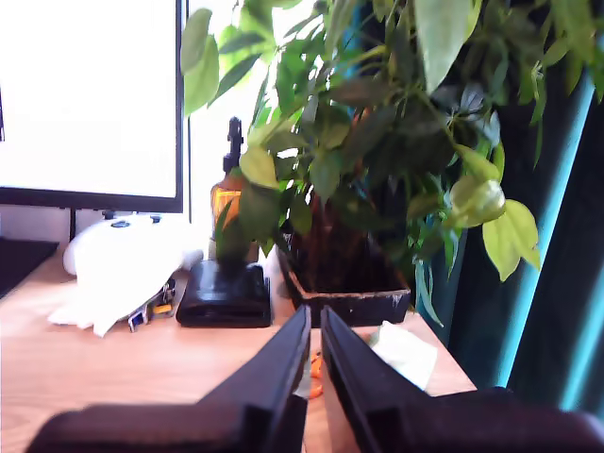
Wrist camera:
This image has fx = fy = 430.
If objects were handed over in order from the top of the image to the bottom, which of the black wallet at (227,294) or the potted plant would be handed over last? The black wallet
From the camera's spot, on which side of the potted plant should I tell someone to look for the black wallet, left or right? Left
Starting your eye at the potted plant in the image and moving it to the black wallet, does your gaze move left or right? Left
